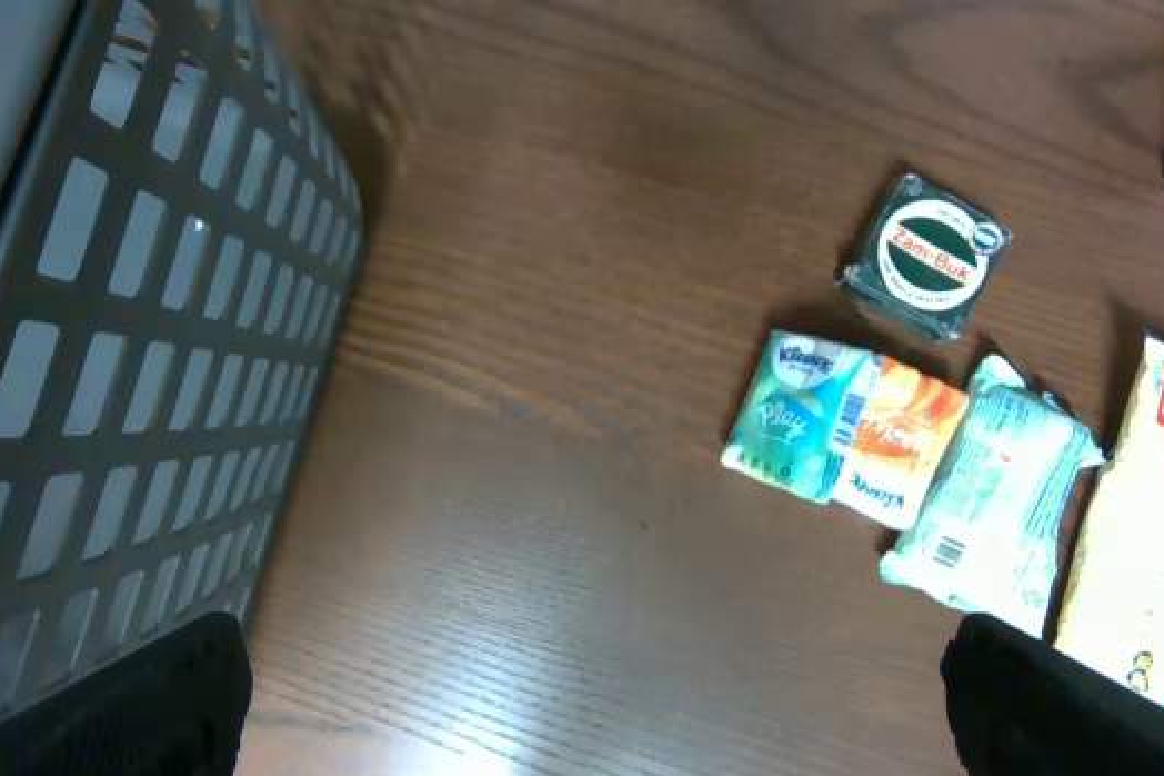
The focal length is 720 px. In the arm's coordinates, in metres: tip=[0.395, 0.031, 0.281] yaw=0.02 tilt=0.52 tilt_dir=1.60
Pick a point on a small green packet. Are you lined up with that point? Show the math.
Small green packet: pixel (931, 247)
Spot straight below the gripper: (587, 500)
Offset right in the picture: about 0.171 m
Offset up in the picture: about 0.130 m
Picture right, in the arm's axes = (cos(yaw), sin(yaw)) = (cos(0.02), sin(0.02)) = (1.000, 0.020)
Picture up, in the arm's axes = (-sin(yaw), cos(yaw)) = (-0.020, 1.000)
Move = offset right * picture right + offset up * picture up = 0.171 * (1.000, 0.020) + 0.130 * (-0.020, 1.000) = (0.168, 0.133) m
New position = tip + move = (0.395, 0.031) + (0.168, 0.133) = (0.563, 0.164) m
Length of the move = sqrt(0.168^2 + 0.133^2) = 0.214 m
Lined up (within 0.02 m)? 0.214 >= 0.02, so no
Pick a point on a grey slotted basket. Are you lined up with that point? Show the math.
Grey slotted basket: pixel (83, 474)
Spot straight below the gripper: (587, 500)
Offset right in the picture: about -0.133 m
Offset up in the picture: about 0.019 m
Picture right, in the arm's axes = (cos(yaw), sin(yaw)) = (cos(0.02), sin(0.02)) = (1.000, 0.020)
Picture up, in the arm's axes = (-sin(yaw), cos(yaw)) = (-0.020, 1.000)
Move = offset right * picture right + offset up * picture up = -0.133 * (1.000, 0.020) + 0.019 * (-0.020, 1.000) = (-0.133, 0.016) m
New position = tip + move = (0.395, 0.031) + (-0.133, 0.016) = (0.262, 0.047) m
Length of the move = sqrt((-0.133)^2 + 0.016^2) = 0.134 m
Lined up (within 0.02 m)? 0.134 >= 0.02, so no
